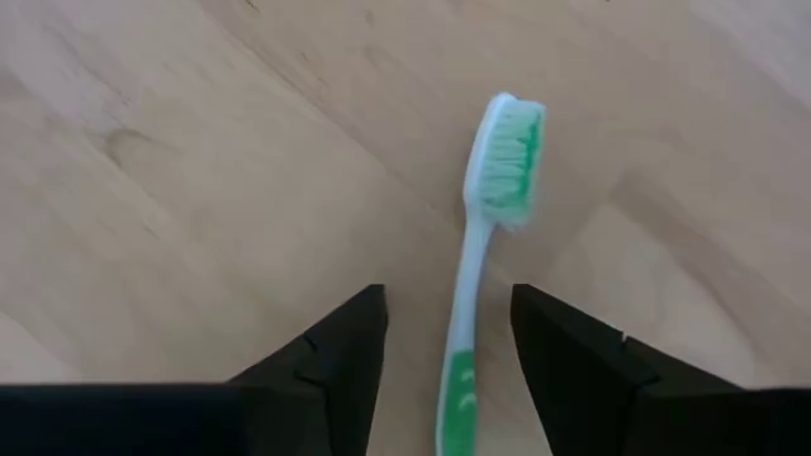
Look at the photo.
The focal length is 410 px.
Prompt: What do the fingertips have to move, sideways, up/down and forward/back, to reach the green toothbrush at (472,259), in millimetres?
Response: Right 7mm, up 11mm, forward 2mm

